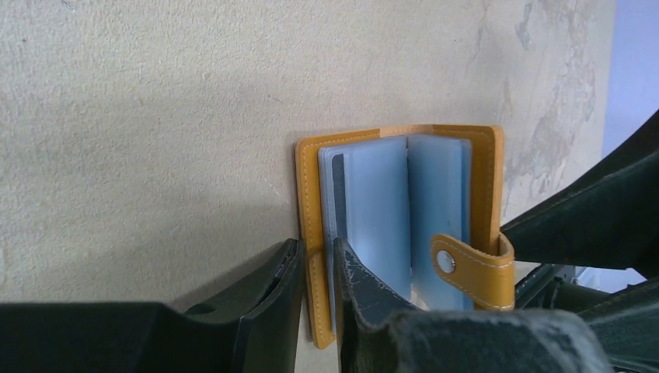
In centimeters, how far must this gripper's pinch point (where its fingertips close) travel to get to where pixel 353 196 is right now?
2.8

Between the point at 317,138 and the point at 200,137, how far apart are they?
0.050 meters

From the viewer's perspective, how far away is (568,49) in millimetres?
382

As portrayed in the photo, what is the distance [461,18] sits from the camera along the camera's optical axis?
226 millimetres

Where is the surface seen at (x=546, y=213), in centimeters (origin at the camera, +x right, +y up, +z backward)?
(8.8, -1.0, -13.7)

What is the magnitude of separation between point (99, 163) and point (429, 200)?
0.133m

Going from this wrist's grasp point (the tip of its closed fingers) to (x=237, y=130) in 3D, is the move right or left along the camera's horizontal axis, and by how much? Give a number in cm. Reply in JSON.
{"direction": "left", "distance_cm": 3.0}

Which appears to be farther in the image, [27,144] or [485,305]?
[485,305]

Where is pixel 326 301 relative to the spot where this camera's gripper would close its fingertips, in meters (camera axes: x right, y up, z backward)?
(0.004, -0.028, -0.011)

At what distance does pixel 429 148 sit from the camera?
6.16 inches

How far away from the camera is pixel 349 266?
0.105 meters

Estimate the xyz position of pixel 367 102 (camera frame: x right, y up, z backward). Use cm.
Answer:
(1.7, 4.6, -17.5)

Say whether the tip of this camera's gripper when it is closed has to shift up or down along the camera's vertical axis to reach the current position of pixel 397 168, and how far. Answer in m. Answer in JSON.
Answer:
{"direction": "up", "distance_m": 0.036}

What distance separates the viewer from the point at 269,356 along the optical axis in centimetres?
7.3

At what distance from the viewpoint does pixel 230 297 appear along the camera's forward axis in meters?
0.080

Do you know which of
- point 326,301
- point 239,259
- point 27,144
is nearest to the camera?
point 27,144

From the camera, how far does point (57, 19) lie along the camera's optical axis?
9.2 centimetres

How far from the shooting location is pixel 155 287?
116 mm

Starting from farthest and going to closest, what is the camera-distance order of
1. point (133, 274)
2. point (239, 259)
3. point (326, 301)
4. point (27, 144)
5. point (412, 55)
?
point (412, 55) → point (326, 301) → point (239, 259) → point (133, 274) → point (27, 144)

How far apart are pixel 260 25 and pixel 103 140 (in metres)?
0.071

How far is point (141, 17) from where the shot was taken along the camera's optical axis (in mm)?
104

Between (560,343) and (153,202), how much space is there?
0.382 feet

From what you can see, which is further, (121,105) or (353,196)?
(353,196)

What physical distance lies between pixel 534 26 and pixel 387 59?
0.219 meters

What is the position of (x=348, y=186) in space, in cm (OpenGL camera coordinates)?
(0.6, 0.2, -15.0)

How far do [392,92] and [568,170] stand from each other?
1.215 feet

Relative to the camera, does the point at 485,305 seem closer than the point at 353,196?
Yes
